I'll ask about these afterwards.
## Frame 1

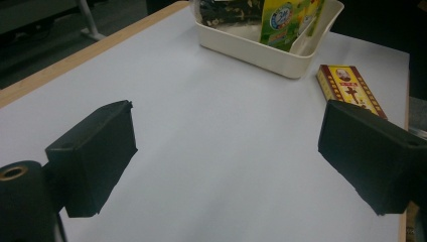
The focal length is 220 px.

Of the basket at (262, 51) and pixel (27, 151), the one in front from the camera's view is pixel (27, 151).
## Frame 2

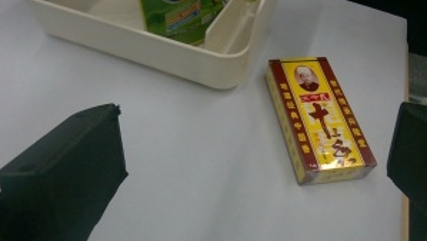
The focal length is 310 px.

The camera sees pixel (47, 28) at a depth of 31.5 cm.
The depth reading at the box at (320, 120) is 25.0 cm.
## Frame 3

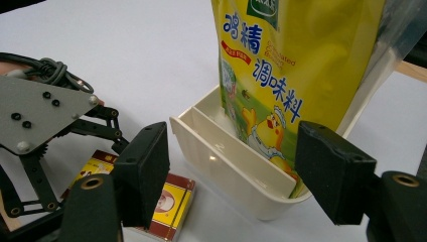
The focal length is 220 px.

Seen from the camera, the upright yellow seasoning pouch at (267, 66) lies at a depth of 16.1 cm.
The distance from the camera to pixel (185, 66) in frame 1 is 39.4 cm.
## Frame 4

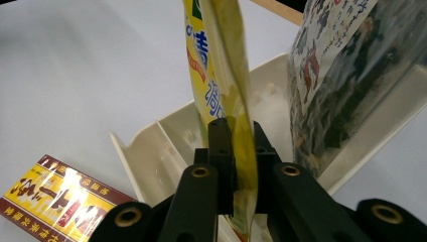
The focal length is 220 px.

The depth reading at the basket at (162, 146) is 22.9 cm.
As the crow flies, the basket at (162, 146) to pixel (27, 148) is 17.2 cm.
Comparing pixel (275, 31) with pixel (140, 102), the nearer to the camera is pixel (140, 102).
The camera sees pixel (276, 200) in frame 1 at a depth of 23.7 cm.
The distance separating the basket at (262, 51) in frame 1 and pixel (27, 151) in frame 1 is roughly 36.0 cm.
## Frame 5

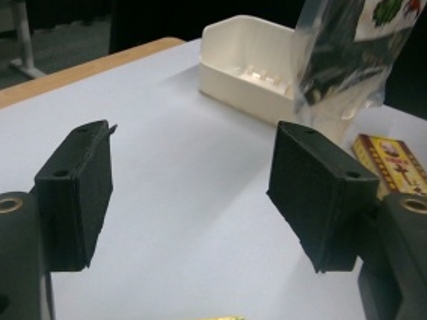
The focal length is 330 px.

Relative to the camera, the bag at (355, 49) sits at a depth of 24.4 cm.
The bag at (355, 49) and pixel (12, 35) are 234.9 cm apart.
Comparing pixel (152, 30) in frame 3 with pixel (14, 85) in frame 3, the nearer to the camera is pixel (14, 85) in frame 3.
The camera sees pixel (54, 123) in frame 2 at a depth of 26.7 cm.
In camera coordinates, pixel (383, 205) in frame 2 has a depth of 23.1 cm.
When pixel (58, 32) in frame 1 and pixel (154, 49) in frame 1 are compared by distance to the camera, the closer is pixel (154, 49) in frame 1.
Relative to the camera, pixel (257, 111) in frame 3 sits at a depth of 18.2 cm.
